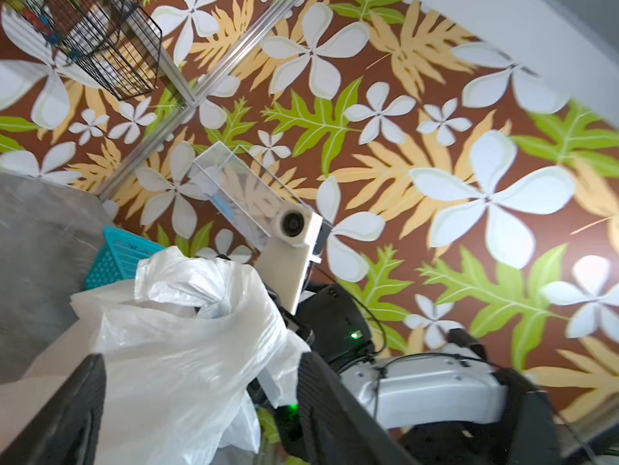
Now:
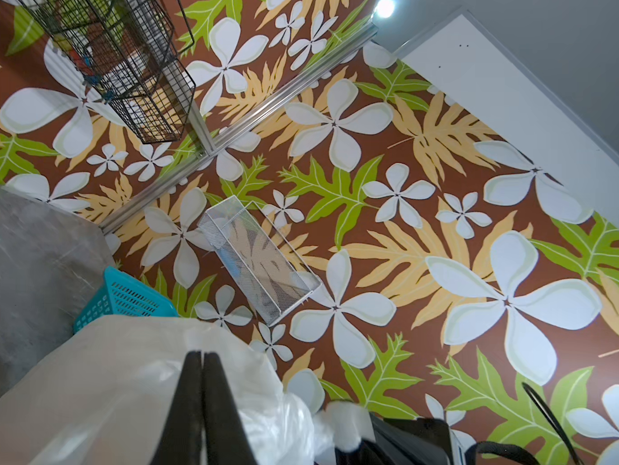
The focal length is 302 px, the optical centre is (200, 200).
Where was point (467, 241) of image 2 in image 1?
[448, 148]
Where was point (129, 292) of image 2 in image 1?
[131, 247]
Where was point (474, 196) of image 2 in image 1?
[453, 102]
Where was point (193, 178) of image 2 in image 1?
[179, 133]
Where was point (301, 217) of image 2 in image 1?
[288, 152]
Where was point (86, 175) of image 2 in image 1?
[72, 145]
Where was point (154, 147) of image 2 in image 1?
[134, 106]
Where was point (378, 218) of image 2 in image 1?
[361, 141]
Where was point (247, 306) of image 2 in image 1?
[245, 245]
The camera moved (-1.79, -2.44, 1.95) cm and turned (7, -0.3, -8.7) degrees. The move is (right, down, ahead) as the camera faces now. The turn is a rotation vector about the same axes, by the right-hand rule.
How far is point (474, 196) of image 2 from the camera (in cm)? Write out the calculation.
Match in image 1: (453, 102)
Lens distortion: small, but non-square pixels can throw off triangulation
Estimated depth ≈ 67.2 cm
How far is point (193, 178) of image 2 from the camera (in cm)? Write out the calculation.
Match in image 1: (179, 133)
Lens distortion: small
Corrected for the turn = (179, 133) rotated by (-7, 0.3, 8.7) degrees = (188, 169)
Disparity in y = 169 − 178 = -9 px, too small to triangulate
Estimated depth ≈ 90.0 cm
